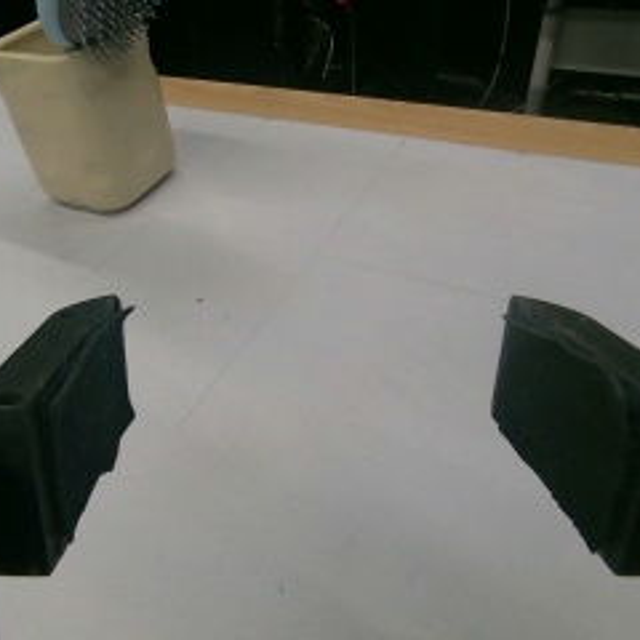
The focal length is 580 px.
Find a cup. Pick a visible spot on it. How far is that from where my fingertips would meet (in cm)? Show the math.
Where the fingertips would meet: at (311, 353), depth ≈ 11.2 cm
Cup: at (86, 124), depth ≈ 34.7 cm
Ahead = object depth − fingertip depth = 34.7 − 11.2 = 23.5 cm
Right of the fingertips ≈ -11.6 cm
Down from the fingertips ≈ -12.4 cm
Total distance = √(ahead² + right² + down²) = √(23.5² + (-11.6)² + (-12.4)²) = 29.0 cm
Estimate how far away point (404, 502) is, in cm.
21.8
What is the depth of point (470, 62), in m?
1.662
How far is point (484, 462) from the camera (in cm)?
22.6
